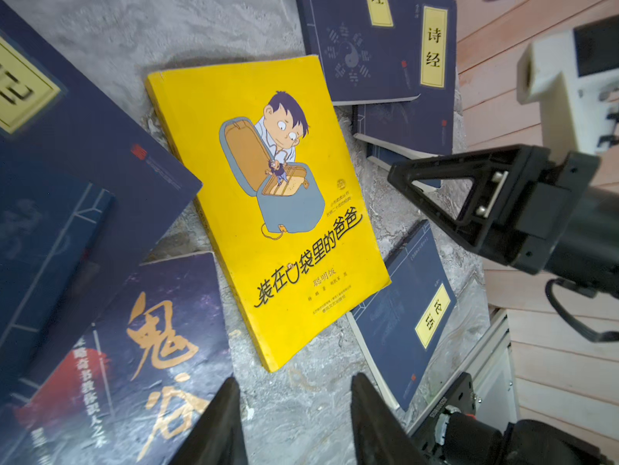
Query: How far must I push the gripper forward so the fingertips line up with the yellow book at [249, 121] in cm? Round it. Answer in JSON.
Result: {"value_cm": 15}
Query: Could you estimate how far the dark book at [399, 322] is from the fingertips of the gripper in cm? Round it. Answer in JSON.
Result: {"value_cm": 24}
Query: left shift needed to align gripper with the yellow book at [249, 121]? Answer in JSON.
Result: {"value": true}
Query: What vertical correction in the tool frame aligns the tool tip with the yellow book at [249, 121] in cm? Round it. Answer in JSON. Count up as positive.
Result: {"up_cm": 7}
